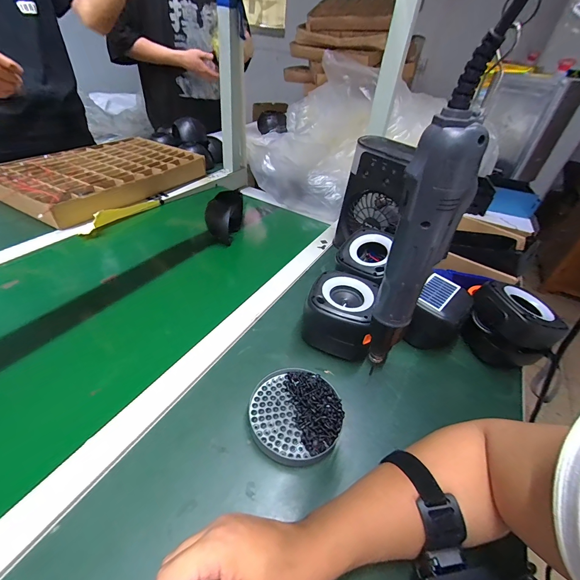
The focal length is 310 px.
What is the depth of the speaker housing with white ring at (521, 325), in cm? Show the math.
Edges: (475, 290), (546, 355)
Physical size parallel to the image plane ≈ 15.2 cm
Size in pixels = √((546 - 475)² + (355 - 290)²) = 96 px
Depth = focal length · physical size / size in pixels = 310 · 15.2 / 96 = 49.1 cm
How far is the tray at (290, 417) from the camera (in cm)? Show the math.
Edges: (295, 368), (295, 466)
Physical size parallel to the image plane ≈ 12.2 cm
Size in pixels = 466 - 368 = 98 px
Depth = focal length · physical size / size in pixels = 310 · 12.2 / 98 = 38.6 cm
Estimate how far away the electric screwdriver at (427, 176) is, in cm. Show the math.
Edges: (493, 29), (374, 365)
Physical size parallel to the image plane ≈ 25.2 cm
Size in pixels = √((493 - 374)² + (365 - 29)²) = 356 px
Depth = focal length · physical size / size in pixels = 310 · 25.2 / 356 = 21.9 cm
